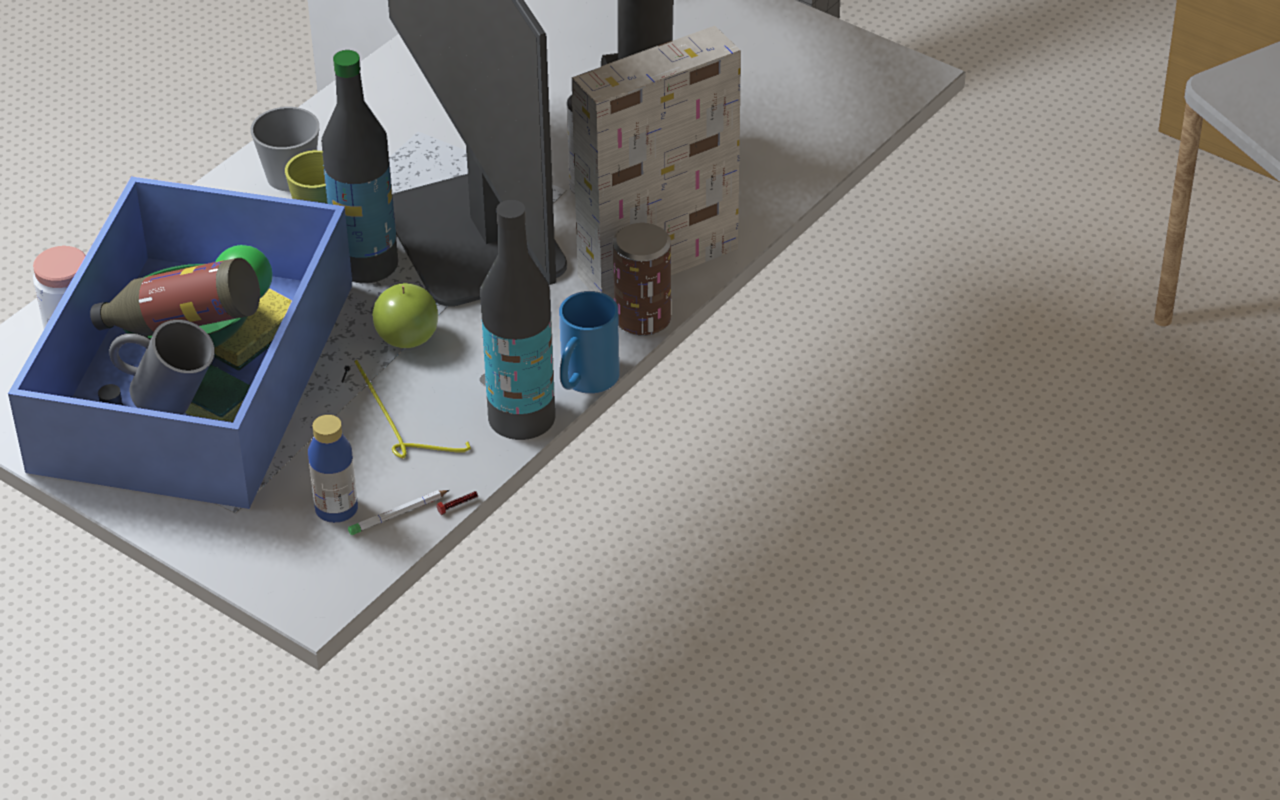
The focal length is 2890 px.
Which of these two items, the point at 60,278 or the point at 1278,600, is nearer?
the point at 60,278

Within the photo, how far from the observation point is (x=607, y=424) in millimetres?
4399

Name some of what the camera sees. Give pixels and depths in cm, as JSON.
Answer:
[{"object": "pencil", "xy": [396, 511], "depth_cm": 312.8}, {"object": "mug", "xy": [167, 366], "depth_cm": 311.5}]

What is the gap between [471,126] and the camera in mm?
3321

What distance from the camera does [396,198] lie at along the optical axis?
351.5cm

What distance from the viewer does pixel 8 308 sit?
4.61 metres

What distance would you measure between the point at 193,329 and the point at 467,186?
1.627ft

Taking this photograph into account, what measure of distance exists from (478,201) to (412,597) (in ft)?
2.92

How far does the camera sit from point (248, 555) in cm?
309.4

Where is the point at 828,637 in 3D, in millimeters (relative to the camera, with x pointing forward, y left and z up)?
(4076, -266, -335)

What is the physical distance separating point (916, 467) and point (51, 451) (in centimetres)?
157.7

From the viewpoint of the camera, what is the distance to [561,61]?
3734 millimetres

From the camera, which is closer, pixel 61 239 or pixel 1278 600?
pixel 1278 600

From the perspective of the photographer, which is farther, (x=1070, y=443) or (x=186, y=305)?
(x=1070, y=443)

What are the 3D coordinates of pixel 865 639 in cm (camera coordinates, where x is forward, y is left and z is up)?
(407.3, -31.8, -33.7)

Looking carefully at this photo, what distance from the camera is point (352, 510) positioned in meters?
3.13

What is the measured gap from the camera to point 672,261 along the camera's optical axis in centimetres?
340.7

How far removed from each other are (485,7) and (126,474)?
640 millimetres
